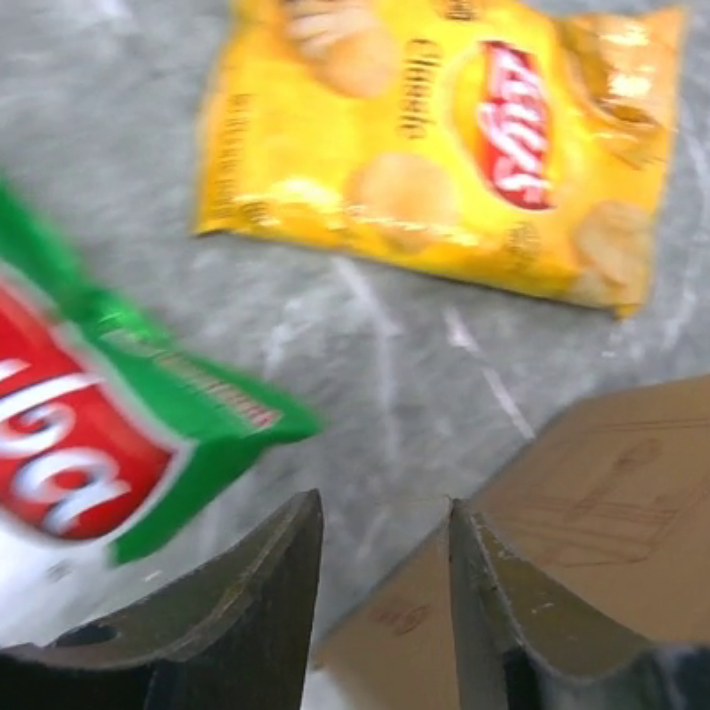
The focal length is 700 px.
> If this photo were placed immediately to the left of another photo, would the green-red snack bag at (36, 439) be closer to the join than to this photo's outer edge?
No
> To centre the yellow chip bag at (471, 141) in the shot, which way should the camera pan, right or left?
Right
